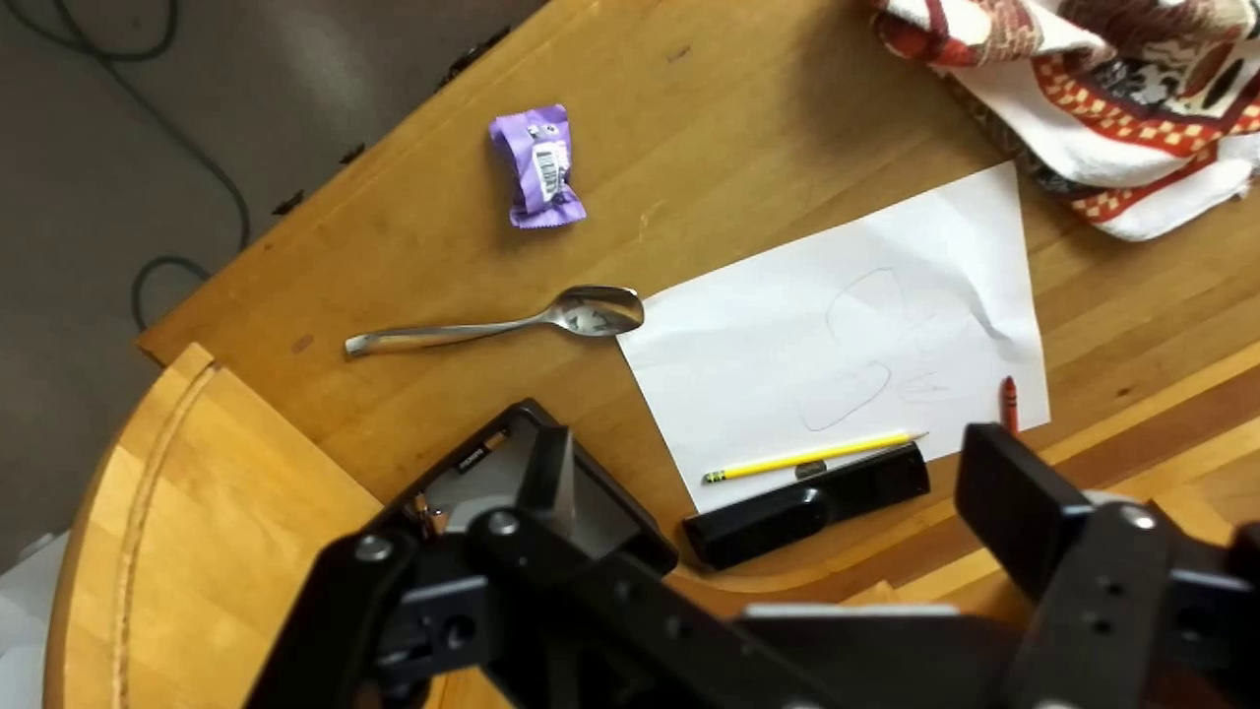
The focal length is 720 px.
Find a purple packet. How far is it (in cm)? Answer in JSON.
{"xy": [542, 168], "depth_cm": 42.6}
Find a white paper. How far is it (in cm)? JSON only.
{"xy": [759, 336], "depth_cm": 51.4}
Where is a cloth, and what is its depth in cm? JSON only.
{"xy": [1133, 118], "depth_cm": 42.8}
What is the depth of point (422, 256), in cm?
47.6
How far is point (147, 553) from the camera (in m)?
0.397
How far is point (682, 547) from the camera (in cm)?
60.7
